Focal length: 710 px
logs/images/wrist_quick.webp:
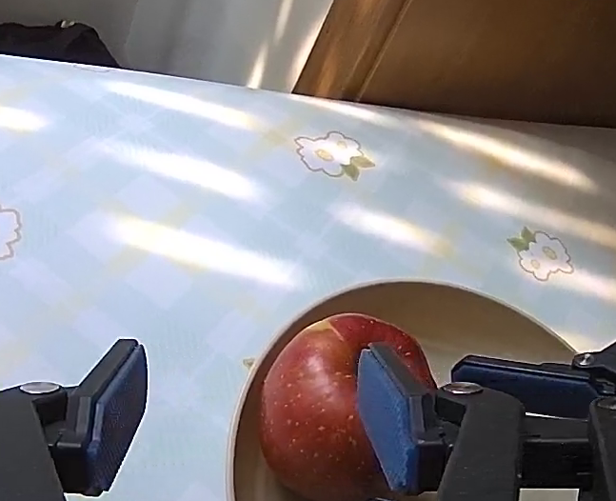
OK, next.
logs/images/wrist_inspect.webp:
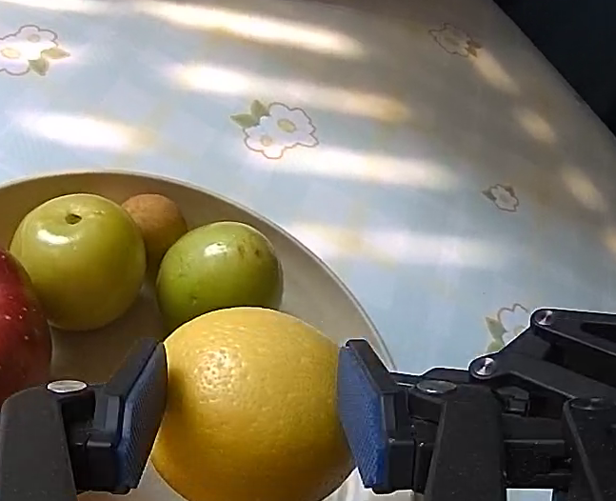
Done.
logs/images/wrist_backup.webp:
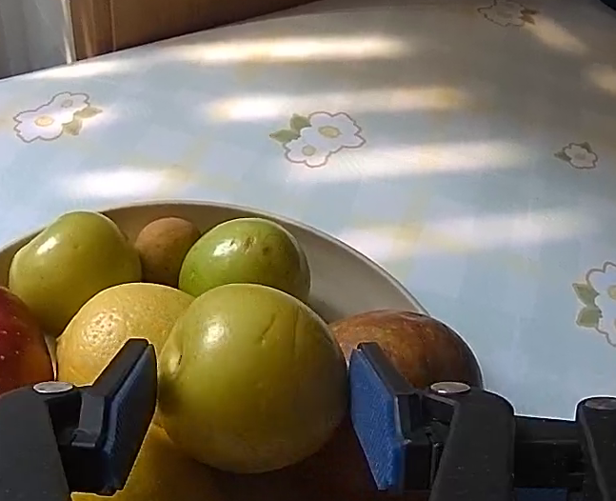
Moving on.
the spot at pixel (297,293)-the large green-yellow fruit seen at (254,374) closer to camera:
the large green-yellow fruit seen at (254,374)
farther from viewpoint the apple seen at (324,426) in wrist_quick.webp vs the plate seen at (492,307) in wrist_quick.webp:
the plate
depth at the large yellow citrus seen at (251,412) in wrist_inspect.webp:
14.8 cm
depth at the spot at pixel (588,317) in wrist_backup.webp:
29.0 cm
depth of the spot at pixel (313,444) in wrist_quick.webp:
21.4 cm
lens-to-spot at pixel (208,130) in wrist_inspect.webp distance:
33.9 cm
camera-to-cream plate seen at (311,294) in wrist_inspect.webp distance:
28.3 cm
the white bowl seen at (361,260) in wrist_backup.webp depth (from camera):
26.7 cm
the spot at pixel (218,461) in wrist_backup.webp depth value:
14.9 cm
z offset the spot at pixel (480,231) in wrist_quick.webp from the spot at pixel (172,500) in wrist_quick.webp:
16.7 cm
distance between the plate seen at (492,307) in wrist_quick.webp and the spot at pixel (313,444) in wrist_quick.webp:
14.0 cm
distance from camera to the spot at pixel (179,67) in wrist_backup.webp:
38.4 cm
